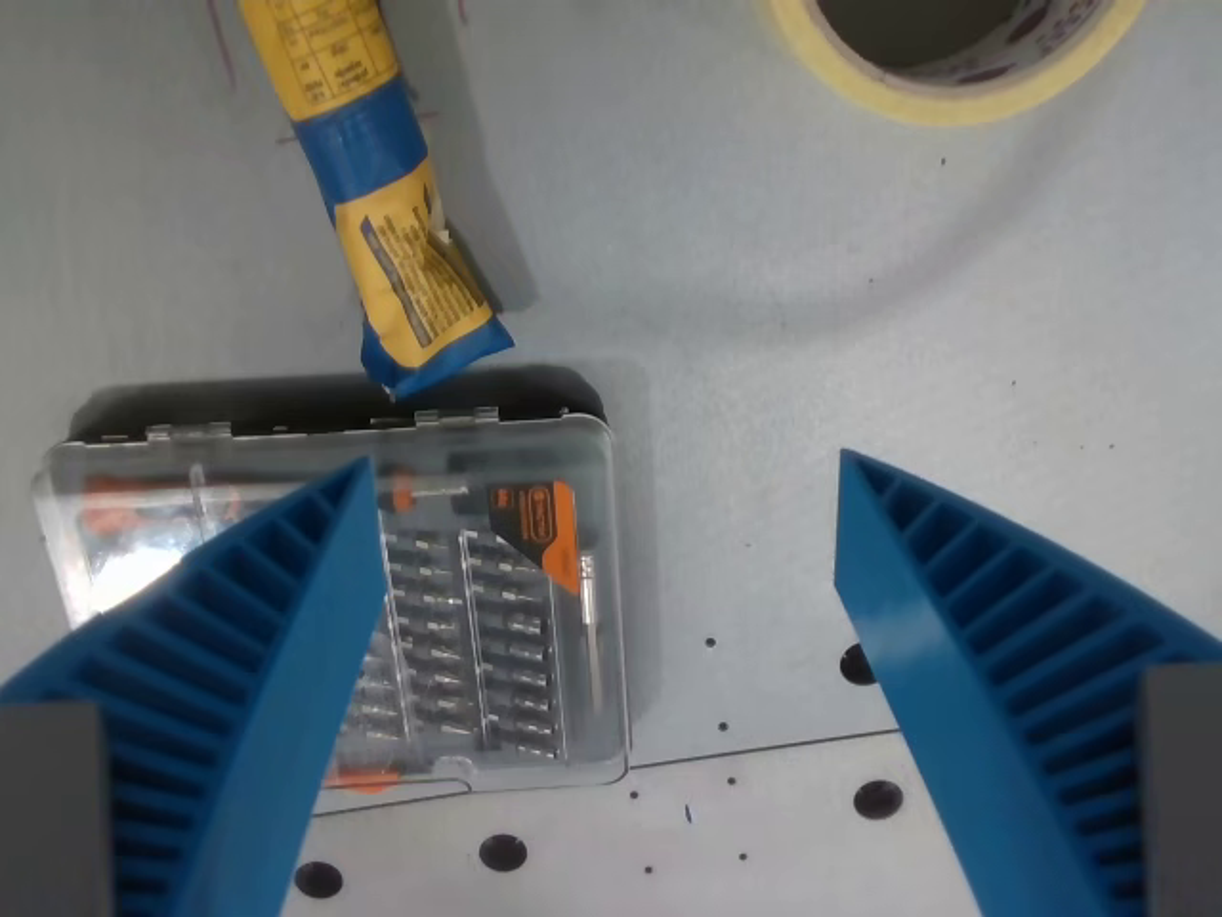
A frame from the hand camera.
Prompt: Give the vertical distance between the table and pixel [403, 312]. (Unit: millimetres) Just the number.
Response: 31

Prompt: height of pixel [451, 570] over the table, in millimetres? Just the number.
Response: 22

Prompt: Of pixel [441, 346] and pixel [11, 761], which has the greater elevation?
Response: pixel [11, 761]

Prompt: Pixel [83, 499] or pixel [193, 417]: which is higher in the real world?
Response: pixel [83, 499]

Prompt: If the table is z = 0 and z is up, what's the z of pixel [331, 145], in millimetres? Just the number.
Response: 34

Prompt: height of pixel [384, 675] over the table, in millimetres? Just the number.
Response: 22

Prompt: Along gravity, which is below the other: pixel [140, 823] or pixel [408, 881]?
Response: pixel [408, 881]

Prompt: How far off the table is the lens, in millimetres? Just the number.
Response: 334

